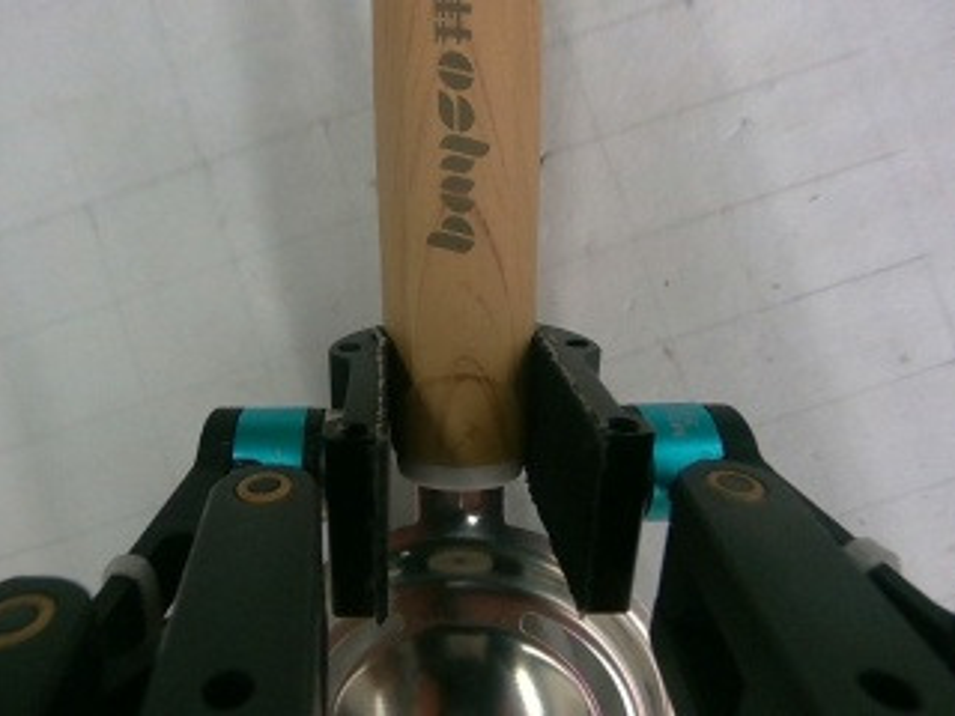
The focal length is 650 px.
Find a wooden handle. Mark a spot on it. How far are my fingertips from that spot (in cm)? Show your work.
Where the fingertips would meet: pixel (440, 407), depth ≈ 11.2 cm
Wooden handle: pixel (455, 46), depth ≈ 7.7 cm
Ahead = object depth − fingertip depth = 7.7 − 11.2 = -3.5 cm
Right of the fingertips ≈ -0.1 cm
Down from the fingertips ≈ -4.6 cm
Total distance = √(ahead² + right² + down²) = √((-3.5)² + (-0.1)² + (-4.6)²) = 5.8 cm
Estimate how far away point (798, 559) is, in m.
0.057
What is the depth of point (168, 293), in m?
0.120
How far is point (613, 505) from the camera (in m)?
0.068
